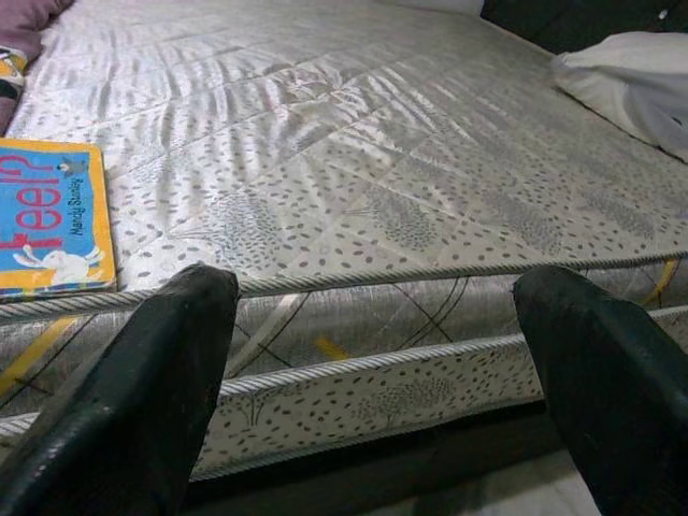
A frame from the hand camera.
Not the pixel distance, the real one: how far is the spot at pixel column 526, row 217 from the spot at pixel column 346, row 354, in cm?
Approx. 26 cm.
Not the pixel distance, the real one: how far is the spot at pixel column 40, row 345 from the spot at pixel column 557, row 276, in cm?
Approx. 29 cm.
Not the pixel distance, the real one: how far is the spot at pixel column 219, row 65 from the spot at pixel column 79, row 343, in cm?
Approx. 52 cm.
